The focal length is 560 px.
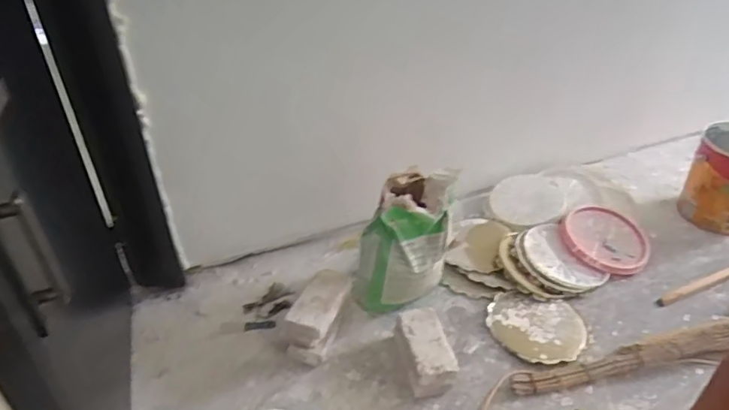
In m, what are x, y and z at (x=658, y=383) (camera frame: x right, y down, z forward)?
(0.846, 0.513, 1.607)

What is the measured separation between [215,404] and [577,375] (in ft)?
3.337

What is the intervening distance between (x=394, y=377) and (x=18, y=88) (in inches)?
50.27

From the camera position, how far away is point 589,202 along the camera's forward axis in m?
2.179

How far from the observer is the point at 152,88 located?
1.564 m

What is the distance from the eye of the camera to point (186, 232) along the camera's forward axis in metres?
1.882

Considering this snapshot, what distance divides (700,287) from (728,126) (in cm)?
68.9

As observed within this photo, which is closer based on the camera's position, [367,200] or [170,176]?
[170,176]

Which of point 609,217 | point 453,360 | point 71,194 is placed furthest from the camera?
point 609,217

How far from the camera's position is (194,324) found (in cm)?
176.0

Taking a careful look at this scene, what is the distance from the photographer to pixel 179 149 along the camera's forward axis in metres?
1.714

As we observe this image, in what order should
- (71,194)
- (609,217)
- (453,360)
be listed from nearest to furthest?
(453,360) → (71,194) → (609,217)

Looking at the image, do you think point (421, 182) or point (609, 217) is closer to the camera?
point (421, 182)

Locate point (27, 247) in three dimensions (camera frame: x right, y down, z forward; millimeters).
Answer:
(-526, 66, 872)

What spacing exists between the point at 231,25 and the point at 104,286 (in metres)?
0.981

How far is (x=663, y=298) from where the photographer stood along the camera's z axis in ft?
6.201

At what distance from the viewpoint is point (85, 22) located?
1.425m

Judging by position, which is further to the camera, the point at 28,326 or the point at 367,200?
the point at 367,200

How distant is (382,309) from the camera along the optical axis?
5.944 ft

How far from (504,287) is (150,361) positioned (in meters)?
1.129

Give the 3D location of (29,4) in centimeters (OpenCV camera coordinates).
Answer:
(-83.6, -50.0, 139.5)

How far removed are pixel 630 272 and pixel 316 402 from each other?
1.181 meters

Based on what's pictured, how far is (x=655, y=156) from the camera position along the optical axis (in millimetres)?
2619
